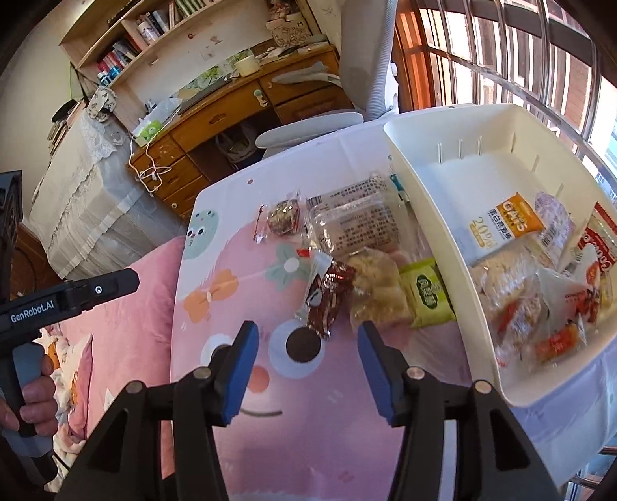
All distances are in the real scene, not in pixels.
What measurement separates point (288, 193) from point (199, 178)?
100.3 centimetres

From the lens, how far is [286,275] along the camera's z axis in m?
0.305

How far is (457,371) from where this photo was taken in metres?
0.175

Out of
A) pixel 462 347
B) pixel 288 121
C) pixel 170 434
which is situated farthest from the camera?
pixel 288 121

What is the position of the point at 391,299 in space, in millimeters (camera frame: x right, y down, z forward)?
(78, 45, 213)

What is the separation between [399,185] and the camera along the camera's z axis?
0.290 m

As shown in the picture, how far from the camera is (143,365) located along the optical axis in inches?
18.80

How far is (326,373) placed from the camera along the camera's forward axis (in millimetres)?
224

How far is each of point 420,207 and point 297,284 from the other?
0.168 meters

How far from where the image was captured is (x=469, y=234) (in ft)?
0.690

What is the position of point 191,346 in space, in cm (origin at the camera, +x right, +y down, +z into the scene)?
(-17.2, 13.9, 30.3)

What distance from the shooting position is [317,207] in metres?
0.270

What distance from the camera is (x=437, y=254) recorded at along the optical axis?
21.4 centimetres

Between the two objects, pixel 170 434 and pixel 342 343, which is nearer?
pixel 342 343

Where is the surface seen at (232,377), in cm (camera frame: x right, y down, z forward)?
(-2.7, 4.5, 7.5)

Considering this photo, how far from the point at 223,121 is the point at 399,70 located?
2.541ft

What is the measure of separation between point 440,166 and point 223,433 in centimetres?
46.6

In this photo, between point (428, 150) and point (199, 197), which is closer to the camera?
point (428, 150)

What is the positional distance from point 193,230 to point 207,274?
13.1cm

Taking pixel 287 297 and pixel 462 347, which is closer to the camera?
pixel 462 347

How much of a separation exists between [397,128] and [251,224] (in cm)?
26.2

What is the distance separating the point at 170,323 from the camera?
54.6 cm

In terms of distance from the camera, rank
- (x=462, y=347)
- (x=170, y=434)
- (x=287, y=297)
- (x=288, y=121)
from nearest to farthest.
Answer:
(x=462, y=347) < (x=287, y=297) < (x=170, y=434) < (x=288, y=121)
